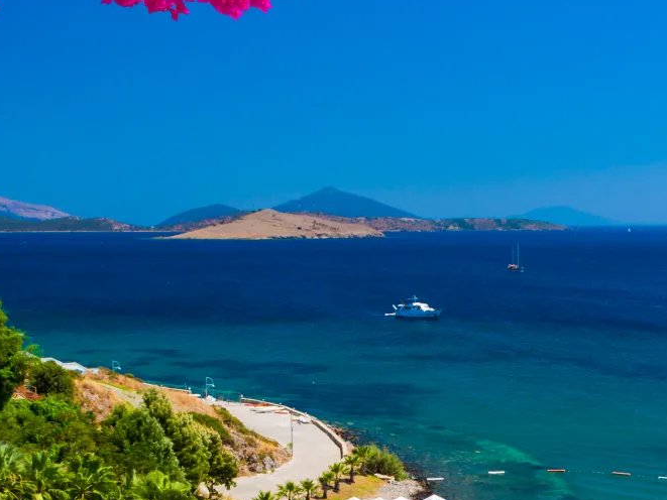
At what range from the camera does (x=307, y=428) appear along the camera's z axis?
2404 inches

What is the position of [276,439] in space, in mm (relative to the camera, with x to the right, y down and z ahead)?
(-2827, 9496, 57691)

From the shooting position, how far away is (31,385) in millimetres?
47707

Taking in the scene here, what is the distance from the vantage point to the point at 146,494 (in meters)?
25.5

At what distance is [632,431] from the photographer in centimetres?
6450

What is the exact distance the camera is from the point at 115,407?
46523 mm

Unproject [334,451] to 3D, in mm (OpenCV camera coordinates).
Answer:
(50, 9723, 55411)

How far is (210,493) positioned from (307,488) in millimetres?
4326

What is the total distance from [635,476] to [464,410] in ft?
60.9

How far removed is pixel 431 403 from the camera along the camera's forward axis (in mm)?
73000

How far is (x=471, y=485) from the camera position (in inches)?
2002

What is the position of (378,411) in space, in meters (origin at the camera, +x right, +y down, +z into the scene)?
(2.76, 9.83, 69.67)

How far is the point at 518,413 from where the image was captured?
7005 centimetres

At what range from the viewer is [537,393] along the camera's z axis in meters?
78.0
